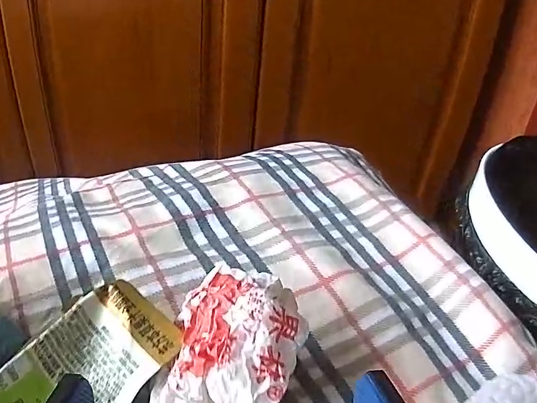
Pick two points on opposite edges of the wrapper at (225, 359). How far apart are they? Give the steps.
Actual size ≈ 4.9 cm
Edges: (181, 344), (288, 382)
Size in the image = √((288 − 181)² + (382 − 344)²) = 114 px
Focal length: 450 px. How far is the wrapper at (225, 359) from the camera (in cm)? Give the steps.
Distance = focal length × actual size ÷ size in the image = 450 × 4.9 ÷ 114 = 19.3 cm
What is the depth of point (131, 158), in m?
0.869
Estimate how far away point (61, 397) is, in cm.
9.7
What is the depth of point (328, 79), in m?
0.763
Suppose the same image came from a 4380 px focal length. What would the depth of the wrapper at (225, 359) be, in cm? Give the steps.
Distance = focal length × actual size ÷ size in the image = 4380 × 4.9 ÷ 114 = 188.3 cm
